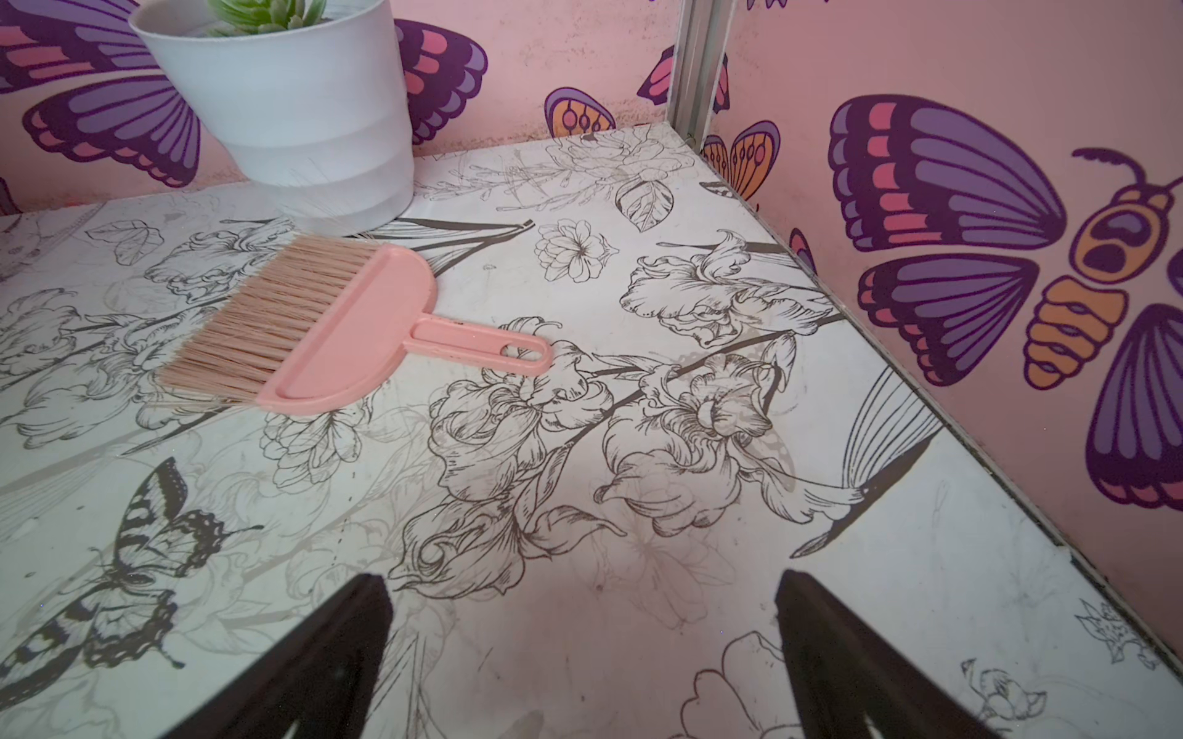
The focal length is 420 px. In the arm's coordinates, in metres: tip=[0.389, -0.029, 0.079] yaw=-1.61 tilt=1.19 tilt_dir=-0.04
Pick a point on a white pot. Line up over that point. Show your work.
White pot: at (297, 98)
Going straight down, the gripper lands at: (581, 657)
Gap right in the picture ≈ -0.150 m
Gap up in the picture ≈ 0.213 m
Picture right, in the arm's axes = (cos(yaw), sin(yaw)) = (cos(-1.61), sin(-1.61)) = (-0.039, -0.999)
Picture up, in the arm's axes = (-sin(yaw), cos(yaw)) = (0.999, -0.039)
Move = gap right × picture right + gap up × picture up = -0.150 × (-0.039, -0.999) + 0.213 × (0.999, -0.039) = (0.219, 0.142) m
Target = tip + move = (0.389, -0.029) + (0.219, 0.142) = (0.608, 0.113) m
Distance to move = √(0.219² + 0.142²) = 0.261 m
Lined up before the move (within 0.02 m)? 0.261 ≥ 0.02, so no
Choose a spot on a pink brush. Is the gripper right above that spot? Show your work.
Pink brush: at (310, 337)
Going straight down, the gripper lands at: (581, 657)
Gap right in the picture ≈ -0.146 m
Gap up in the picture ≈ 0.130 m
Picture right, in the arm's axes = (cos(yaw), sin(yaw)) = (cos(-1.61), sin(-1.61)) = (-0.039, -0.999)
Picture up, in the arm's axes = (-sin(yaw), cos(yaw)) = (0.999, -0.039)
Move = gap right × picture right + gap up × picture up = -0.146 × (-0.039, -0.999) + 0.130 × (0.999, -0.039) = (0.136, 0.141) m
Target = tip + move = (0.389, -0.029) + (0.136, 0.141) = (0.525, 0.112) m
Distance to move = √(0.136² + 0.141²) = 0.196 m
Lined up (within 0.02 m)? 0.196 ≥ 0.02, so no
